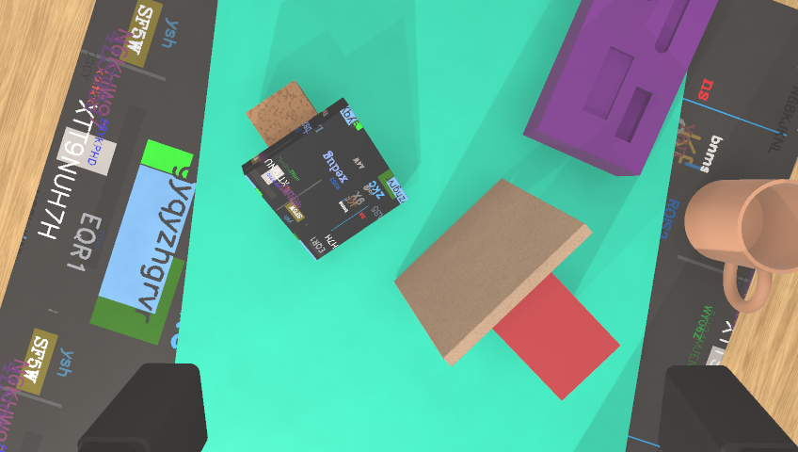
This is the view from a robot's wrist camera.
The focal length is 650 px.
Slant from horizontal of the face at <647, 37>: 0 deg
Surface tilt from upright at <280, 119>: 90 deg
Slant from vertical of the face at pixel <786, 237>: 0 deg
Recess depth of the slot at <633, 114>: 1 centimetre
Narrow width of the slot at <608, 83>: 2 centimetres
